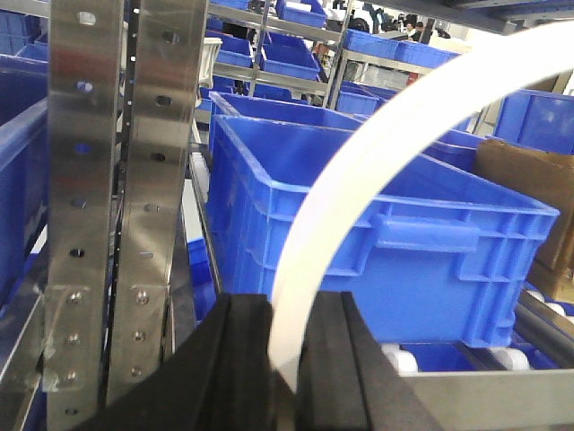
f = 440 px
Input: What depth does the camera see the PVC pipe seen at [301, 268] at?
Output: 98mm.
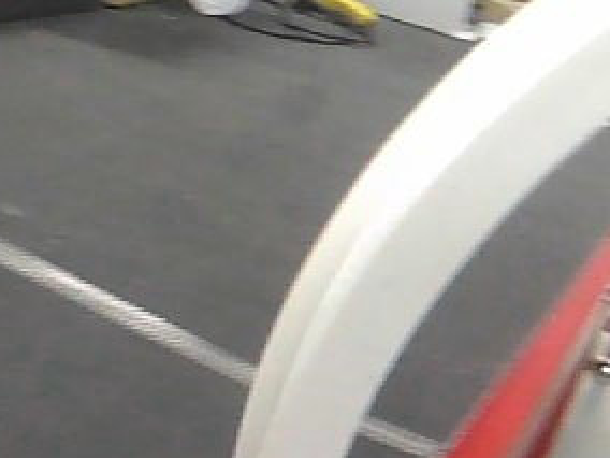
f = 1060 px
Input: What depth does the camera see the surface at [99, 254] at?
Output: 914mm.
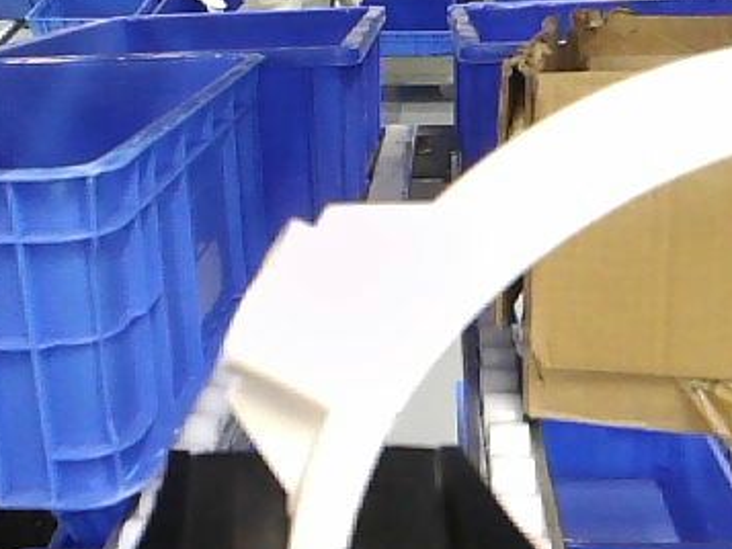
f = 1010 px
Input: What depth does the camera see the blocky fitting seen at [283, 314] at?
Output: 105mm.
